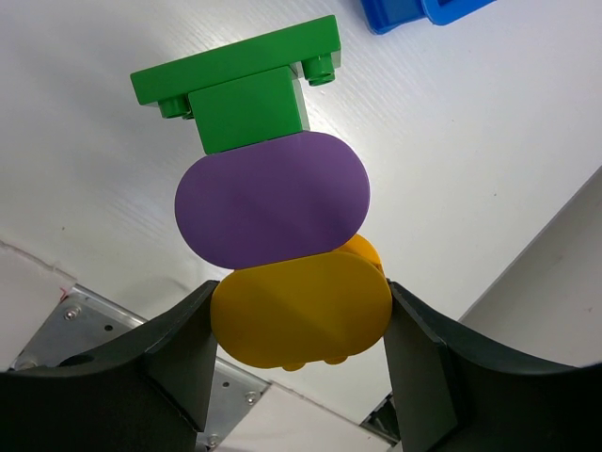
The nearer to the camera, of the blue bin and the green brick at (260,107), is the green brick.
